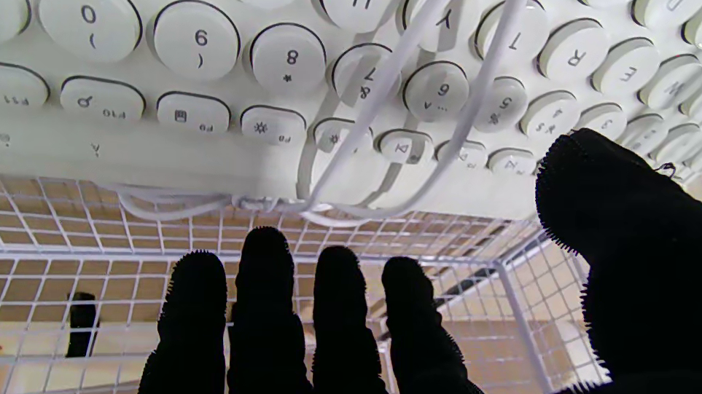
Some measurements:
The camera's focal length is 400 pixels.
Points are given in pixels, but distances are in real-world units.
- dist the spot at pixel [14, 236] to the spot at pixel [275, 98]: 15.6 cm.
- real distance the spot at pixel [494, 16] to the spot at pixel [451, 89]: 2.0 cm.
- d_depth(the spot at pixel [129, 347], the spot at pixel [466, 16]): 27.8 cm.
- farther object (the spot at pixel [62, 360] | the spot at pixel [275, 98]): The spot at pixel [62, 360].
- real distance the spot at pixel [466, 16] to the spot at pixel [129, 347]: 39.2 cm.
